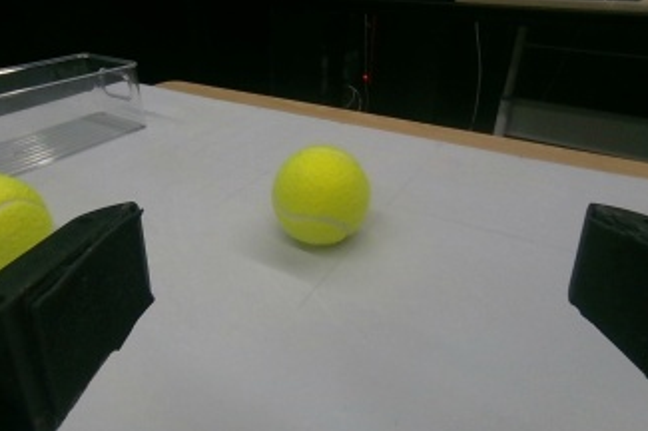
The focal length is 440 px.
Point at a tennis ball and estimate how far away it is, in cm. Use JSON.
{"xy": [322, 184], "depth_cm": 26.4}
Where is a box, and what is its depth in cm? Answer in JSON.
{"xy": [4, 120], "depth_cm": 37.6}
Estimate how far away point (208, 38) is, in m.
1.332
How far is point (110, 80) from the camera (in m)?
0.451
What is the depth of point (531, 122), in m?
1.583
